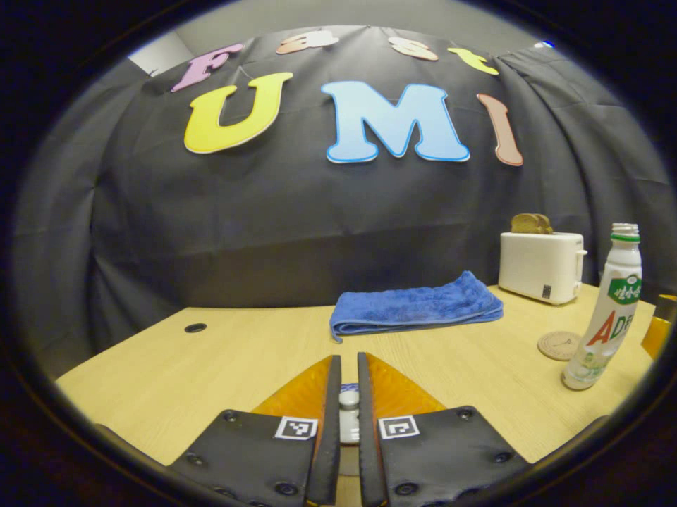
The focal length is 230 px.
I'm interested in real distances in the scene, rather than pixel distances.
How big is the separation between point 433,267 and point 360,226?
221mm

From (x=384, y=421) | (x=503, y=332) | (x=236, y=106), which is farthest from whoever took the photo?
(x=236, y=106)

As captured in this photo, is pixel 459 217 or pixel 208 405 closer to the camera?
pixel 208 405

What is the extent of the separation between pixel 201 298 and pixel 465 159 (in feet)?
2.857

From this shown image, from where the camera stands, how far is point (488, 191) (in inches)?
19.77

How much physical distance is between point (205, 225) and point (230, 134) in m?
0.289

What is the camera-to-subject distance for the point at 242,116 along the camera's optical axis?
482 mm

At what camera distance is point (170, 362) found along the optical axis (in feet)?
0.876

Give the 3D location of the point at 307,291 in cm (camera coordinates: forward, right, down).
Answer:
(55.1, -7.7, 10.9)

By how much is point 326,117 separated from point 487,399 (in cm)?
70.6

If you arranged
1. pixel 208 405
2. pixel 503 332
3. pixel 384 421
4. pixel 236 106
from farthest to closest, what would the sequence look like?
pixel 236 106, pixel 503 332, pixel 208 405, pixel 384 421

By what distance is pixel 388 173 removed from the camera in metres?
0.501

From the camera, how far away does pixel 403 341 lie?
342 mm

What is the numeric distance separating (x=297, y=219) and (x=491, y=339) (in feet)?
1.600

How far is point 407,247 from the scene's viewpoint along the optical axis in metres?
0.525

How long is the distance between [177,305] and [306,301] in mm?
438

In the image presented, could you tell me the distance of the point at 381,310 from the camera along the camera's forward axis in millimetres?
421

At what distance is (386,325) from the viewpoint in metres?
0.385

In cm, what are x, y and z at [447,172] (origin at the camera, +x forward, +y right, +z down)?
(49.8, 27.8, -23.9)

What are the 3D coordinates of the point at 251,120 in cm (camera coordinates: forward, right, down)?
(47.9, -24.0, -41.5)

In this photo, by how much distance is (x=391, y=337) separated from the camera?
1.193 ft

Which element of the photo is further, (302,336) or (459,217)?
(459,217)

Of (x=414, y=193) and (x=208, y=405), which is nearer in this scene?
(x=208, y=405)
